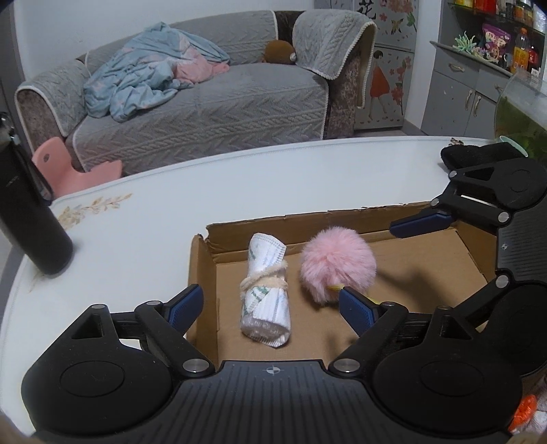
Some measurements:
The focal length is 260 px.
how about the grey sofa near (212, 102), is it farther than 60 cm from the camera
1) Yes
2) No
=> 1) Yes
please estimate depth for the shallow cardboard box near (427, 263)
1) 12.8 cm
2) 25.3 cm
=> 2) 25.3 cm
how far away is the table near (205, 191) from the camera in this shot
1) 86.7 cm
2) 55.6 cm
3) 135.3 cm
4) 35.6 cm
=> 4) 35.6 cm
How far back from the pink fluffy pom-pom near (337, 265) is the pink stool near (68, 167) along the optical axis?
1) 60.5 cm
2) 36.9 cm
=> 1) 60.5 cm
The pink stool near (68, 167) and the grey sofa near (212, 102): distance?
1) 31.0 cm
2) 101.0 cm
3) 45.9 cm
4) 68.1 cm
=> 4) 68.1 cm
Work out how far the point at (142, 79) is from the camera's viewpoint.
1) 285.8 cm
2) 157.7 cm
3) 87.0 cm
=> 3) 87.0 cm
